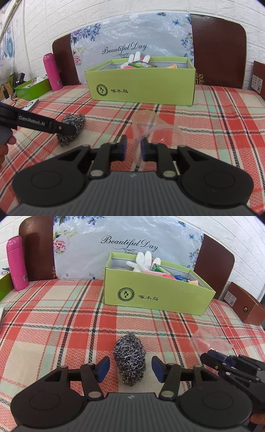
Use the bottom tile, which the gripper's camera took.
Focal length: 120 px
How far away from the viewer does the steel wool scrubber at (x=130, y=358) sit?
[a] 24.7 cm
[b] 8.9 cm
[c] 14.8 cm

c

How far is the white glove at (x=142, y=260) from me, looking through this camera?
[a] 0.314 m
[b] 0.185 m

a

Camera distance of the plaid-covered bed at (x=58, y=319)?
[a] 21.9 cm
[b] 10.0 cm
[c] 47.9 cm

a

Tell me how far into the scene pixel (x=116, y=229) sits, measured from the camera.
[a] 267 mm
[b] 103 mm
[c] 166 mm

a

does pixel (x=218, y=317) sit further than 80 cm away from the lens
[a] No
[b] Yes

a

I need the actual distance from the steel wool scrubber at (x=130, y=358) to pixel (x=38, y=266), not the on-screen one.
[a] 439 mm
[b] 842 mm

a

